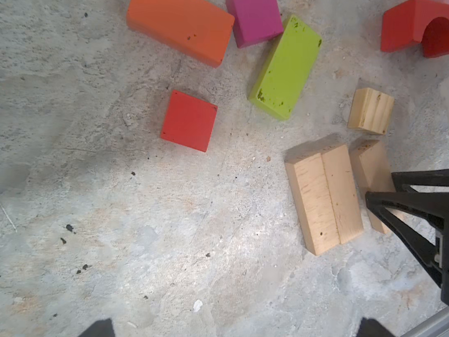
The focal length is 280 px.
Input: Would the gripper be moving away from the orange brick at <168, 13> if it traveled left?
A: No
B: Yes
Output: A
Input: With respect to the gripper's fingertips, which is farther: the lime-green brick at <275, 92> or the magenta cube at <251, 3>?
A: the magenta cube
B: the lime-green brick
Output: A
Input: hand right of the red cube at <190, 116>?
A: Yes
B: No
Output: A
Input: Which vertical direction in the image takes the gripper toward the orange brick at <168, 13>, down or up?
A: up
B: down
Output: A
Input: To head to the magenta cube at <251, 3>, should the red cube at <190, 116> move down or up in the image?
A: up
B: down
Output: A
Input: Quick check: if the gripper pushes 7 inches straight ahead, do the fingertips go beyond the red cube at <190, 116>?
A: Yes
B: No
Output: A
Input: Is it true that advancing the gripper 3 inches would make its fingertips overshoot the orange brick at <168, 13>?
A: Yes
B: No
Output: B
